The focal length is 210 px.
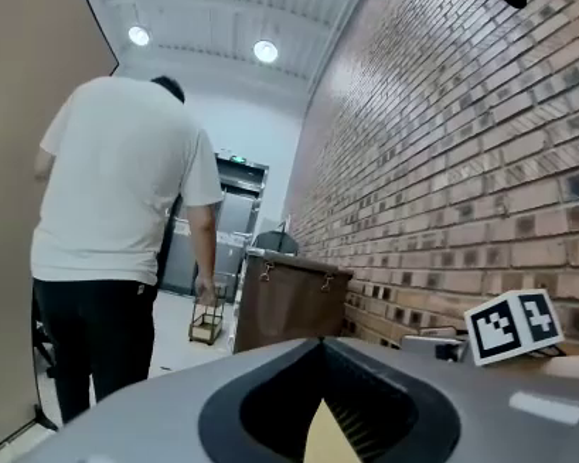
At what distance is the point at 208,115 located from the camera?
4.41 metres

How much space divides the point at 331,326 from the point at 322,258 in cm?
75.6

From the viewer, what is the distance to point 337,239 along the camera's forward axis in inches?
50.17

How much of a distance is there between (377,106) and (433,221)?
0.91 meters

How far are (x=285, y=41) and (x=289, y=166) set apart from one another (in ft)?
9.25

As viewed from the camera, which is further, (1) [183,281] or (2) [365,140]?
(1) [183,281]

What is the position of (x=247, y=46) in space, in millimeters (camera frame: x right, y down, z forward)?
(-1094, -4246, 4063)

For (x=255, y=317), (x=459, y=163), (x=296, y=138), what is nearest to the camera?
(x=459, y=163)

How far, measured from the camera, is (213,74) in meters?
4.45

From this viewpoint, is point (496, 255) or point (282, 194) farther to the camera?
point (282, 194)

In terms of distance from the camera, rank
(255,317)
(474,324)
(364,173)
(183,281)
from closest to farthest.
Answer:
(474,324), (255,317), (364,173), (183,281)

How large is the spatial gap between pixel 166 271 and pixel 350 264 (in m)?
4.19

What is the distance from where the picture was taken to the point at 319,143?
2515 millimetres

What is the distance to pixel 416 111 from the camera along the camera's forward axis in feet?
2.37

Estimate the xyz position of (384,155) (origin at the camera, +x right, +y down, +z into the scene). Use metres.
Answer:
(0.445, -0.372, 0.928)

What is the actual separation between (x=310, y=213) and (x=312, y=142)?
4.783 feet

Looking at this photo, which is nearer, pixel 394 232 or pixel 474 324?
pixel 474 324

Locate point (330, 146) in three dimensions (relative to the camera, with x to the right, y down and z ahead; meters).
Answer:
(0.376, -0.812, 1.927)

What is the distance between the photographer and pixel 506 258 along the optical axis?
31.3 centimetres

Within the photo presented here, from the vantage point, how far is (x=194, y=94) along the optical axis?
4.36 meters

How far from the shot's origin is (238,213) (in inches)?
176.01

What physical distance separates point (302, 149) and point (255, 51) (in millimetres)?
2292

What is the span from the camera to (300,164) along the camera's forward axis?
3.48 meters
